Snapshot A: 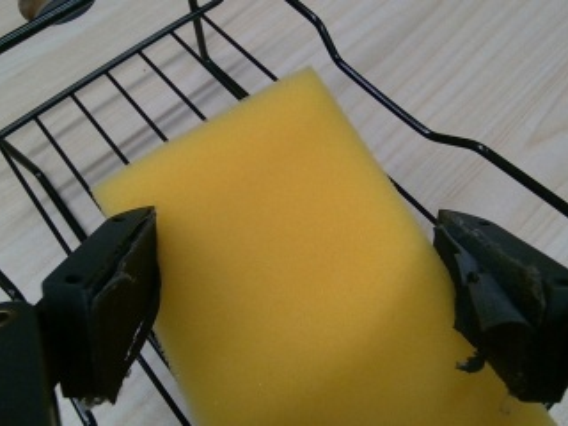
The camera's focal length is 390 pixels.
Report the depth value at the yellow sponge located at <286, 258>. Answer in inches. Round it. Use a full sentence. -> The yellow sponge located at <286, 258> lies at roughly 4 inches from the camera.
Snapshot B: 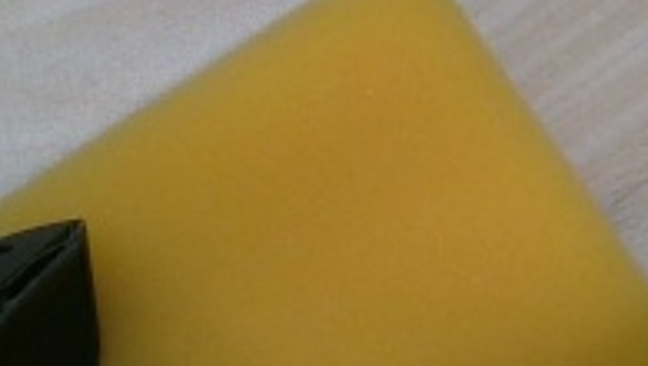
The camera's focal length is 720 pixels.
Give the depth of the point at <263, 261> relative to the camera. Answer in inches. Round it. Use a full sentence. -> Measured from the camera, the point at <263, 261> is 4 inches away.
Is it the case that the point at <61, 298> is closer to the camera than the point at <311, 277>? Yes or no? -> Yes.
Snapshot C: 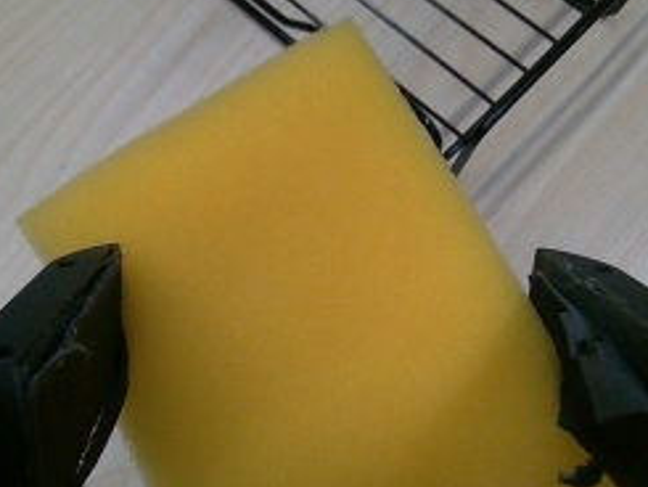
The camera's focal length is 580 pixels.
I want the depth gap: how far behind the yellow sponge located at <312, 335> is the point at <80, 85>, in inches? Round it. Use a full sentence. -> How much farther the point at <80, 85> is than the yellow sponge located at <312, 335> from the camera: 6 inches.
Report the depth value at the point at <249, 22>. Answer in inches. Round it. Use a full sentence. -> In this image, the depth of the point at <249, 22> is roughly 10 inches.
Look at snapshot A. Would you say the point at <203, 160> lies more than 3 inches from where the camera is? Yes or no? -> Yes.
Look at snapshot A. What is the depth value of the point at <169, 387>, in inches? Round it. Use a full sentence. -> The point at <169, 387> appears at a camera distance of 6 inches.
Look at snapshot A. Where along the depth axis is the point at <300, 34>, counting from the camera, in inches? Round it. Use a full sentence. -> Measured from the camera, the point at <300, 34> is 9 inches away.
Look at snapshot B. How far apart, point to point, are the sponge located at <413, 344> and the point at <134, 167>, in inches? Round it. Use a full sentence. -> Going straight from the sponge located at <413, 344> to the point at <134, 167> covers 2 inches.
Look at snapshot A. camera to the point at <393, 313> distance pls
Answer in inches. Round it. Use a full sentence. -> In camera coordinates, the point at <393, 313> has a depth of 4 inches.
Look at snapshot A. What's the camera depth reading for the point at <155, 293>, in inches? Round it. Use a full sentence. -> The distance between the lens and the point at <155, 293> is 4 inches.
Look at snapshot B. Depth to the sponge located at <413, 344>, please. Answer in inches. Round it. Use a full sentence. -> The sponge located at <413, 344> sits 4 inches from the camera.
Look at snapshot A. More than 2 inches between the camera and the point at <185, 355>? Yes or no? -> Yes.
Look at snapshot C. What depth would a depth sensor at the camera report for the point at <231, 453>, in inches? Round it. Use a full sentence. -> In camera coordinates, the point at <231, 453> has a depth of 3 inches.
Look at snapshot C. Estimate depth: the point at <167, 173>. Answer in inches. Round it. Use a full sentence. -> Seen from the camera, the point at <167, 173> lies at a depth of 4 inches.
